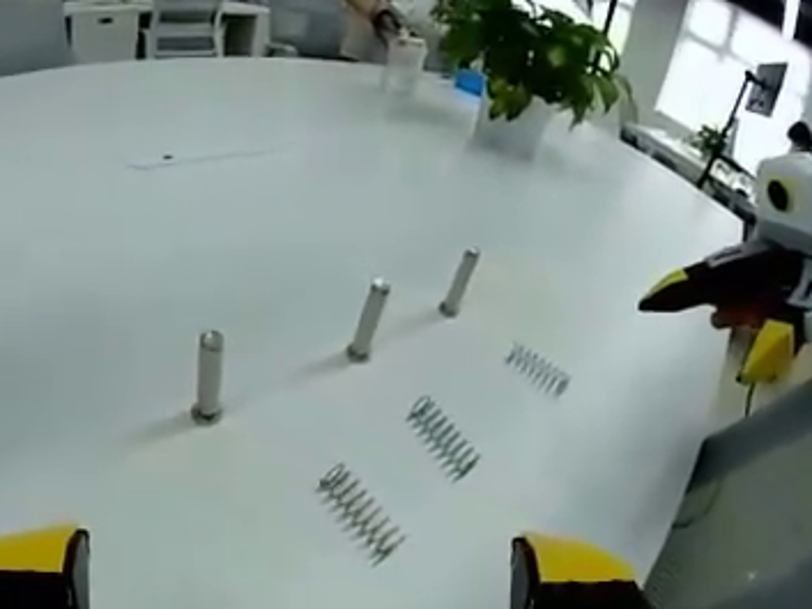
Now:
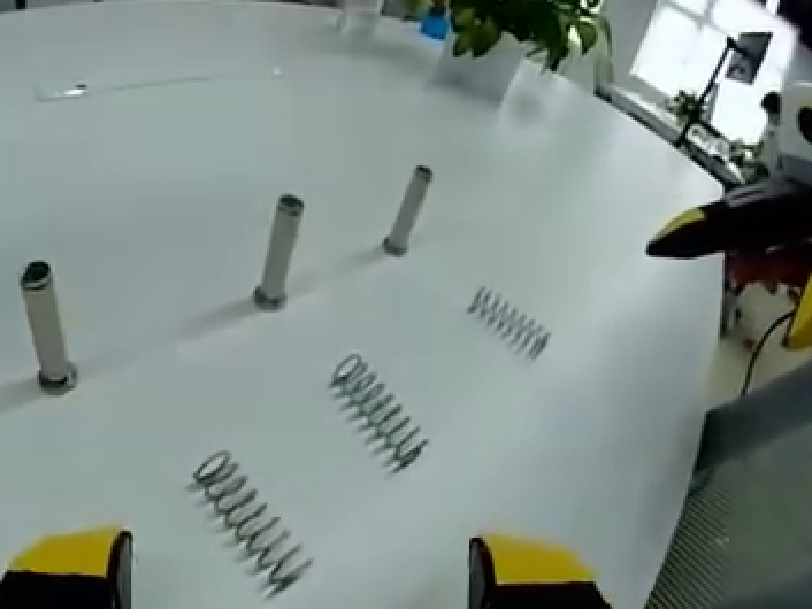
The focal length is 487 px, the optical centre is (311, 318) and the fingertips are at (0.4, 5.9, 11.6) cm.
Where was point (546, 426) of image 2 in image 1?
[566, 449]
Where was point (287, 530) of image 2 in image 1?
[386, 516]
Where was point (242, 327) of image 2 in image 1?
[338, 376]
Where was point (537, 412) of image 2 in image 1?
[557, 440]
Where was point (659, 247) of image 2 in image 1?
[649, 303]
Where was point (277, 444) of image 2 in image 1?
[373, 460]
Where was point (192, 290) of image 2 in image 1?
[290, 346]
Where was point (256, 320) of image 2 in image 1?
[348, 370]
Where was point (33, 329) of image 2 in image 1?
[199, 377]
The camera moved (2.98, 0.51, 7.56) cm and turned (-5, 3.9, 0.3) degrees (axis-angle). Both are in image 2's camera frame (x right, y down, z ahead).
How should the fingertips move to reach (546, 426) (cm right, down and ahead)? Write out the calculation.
In image 1: (566, 449)
Lens distortion: too large to triangulate
Estimated depth: about 22.7 cm
Right of the camera: about 12.2 cm
Down from the camera: about 5.6 cm
Offset = (right, down, depth) - fingertips = (12.2, 5.6, 22.7) - (0.4, 5.9, 11.6) = (11.8, -0.3, 11.1) cm
Between the fingers? no
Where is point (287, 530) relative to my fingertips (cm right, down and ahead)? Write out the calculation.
In image 1: (386, 516)
Lens distortion: too large to triangulate
Estimated depth: about 16.2 cm
Right of the camera: about -0.8 cm
Down from the camera: about 7.6 cm
Offset = (right, down, depth) - fingertips = (-0.8, 7.6, 16.2) - (0.4, 5.9, 11.6) = (-1.2, 1.7, 4.6) cm
Between the fingers? no
